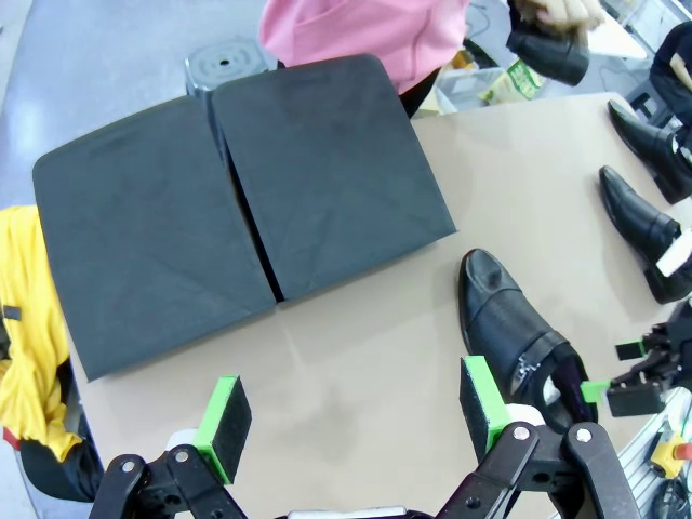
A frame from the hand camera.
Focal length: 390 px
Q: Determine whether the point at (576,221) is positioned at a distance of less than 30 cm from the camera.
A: nope
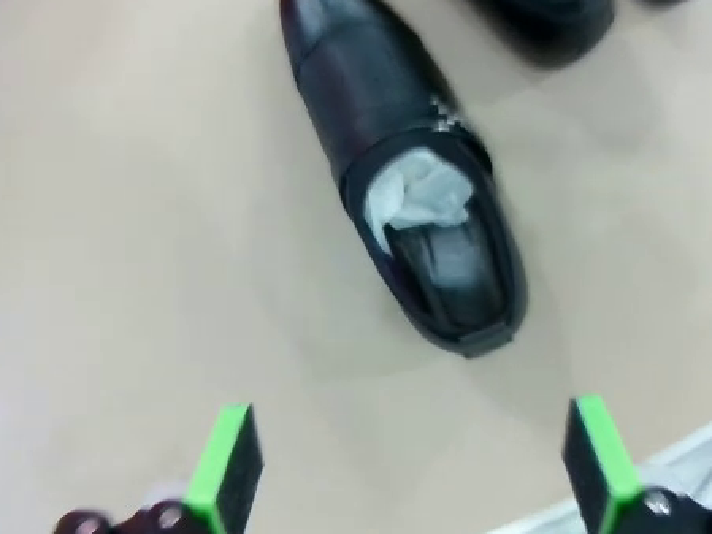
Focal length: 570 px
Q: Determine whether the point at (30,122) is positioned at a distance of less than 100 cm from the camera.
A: yep
